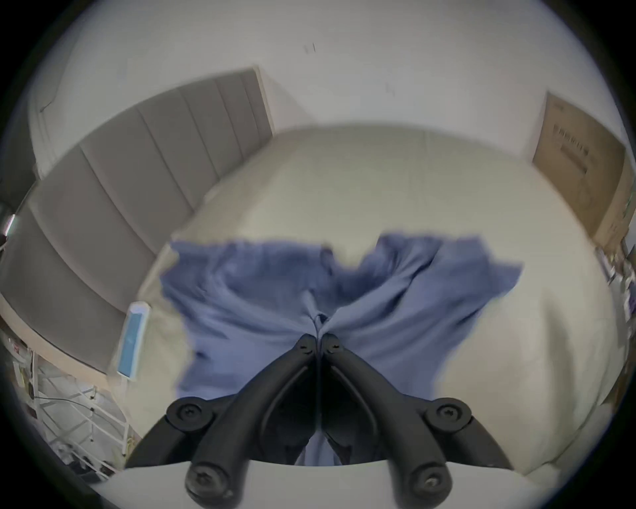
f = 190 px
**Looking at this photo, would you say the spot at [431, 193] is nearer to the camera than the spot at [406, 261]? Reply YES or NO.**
NO

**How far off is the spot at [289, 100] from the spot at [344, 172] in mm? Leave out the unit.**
633

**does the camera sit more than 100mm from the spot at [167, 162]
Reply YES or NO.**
YES

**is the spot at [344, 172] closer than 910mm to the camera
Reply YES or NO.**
YES

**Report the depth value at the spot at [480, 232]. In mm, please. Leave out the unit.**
273

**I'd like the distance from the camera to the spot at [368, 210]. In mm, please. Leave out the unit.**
341

